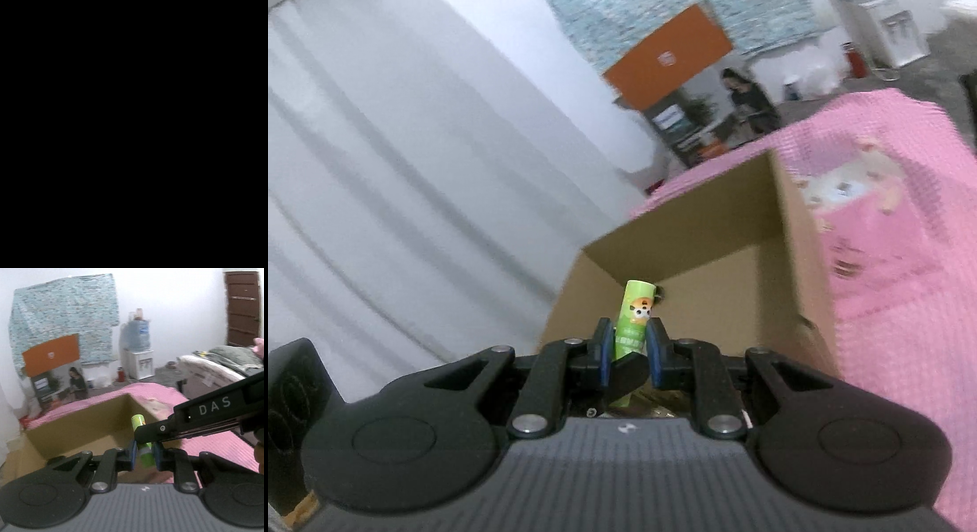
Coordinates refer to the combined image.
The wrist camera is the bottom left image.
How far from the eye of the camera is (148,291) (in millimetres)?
1695

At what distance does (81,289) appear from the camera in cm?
140.5

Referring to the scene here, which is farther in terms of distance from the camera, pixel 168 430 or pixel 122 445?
pixel 122 445

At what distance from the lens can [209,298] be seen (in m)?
2.04

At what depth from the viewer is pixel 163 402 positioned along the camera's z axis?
0.54 meters

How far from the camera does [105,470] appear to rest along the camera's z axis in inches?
2.88

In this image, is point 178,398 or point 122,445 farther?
point 178,398

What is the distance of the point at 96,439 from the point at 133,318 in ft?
5.53

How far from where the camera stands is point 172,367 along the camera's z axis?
7.219ft

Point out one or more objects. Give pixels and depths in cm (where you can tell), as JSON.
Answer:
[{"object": "small green tube", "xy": [138, 422]}, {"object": "bed", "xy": [224, 363], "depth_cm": 69.2}, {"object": "water dispenser", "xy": [139, 349]}, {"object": "open cardboard box", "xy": [78, 428], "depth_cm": 39.2}, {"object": "pink checked cloth", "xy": [220, 443], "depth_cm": 35.3}]

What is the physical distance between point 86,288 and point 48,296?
0.47 m

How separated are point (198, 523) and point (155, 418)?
0.28 metres

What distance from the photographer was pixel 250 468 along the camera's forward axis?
0.26m

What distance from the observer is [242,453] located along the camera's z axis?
30.5 centimetres

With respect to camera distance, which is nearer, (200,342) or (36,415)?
(36,415)

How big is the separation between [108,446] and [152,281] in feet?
7.24

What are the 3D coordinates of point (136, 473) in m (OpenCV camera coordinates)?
(0.006, 0.119, 0.225)

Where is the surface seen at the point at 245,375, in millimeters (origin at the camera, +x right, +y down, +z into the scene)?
(539, -126, 573)
